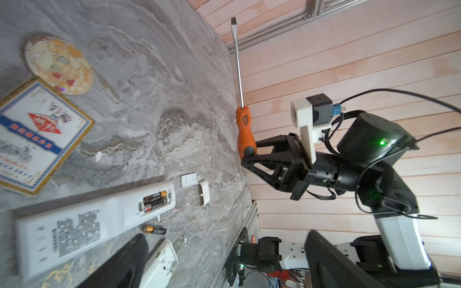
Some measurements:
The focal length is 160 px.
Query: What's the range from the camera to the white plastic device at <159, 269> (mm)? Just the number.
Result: 252
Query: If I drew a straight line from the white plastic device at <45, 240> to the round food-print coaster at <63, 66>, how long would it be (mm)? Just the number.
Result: 169
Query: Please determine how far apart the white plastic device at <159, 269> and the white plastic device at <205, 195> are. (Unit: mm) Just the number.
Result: 172
